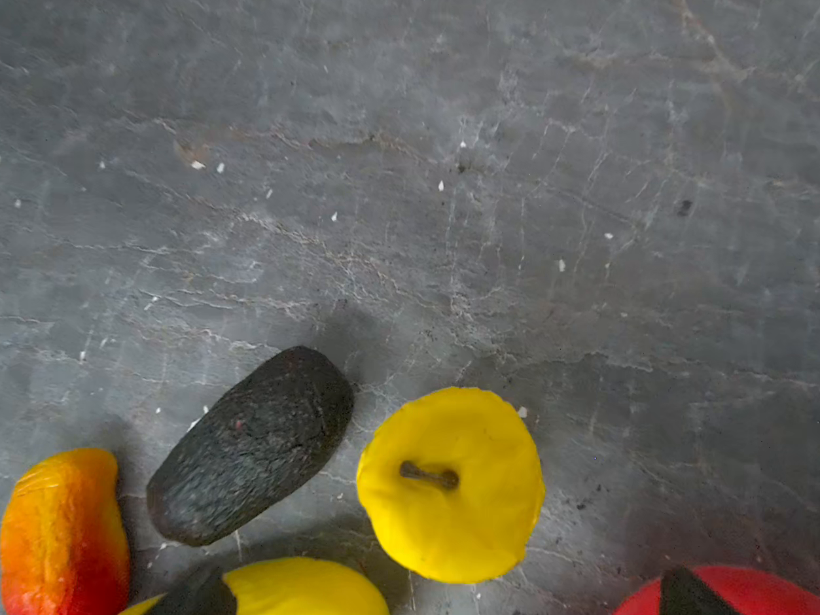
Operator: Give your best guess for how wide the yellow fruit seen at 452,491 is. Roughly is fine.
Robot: 60 mm
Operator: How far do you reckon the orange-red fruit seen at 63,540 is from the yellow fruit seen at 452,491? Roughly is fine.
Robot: 170 mm
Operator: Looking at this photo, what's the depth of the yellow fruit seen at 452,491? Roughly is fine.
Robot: 147 mm
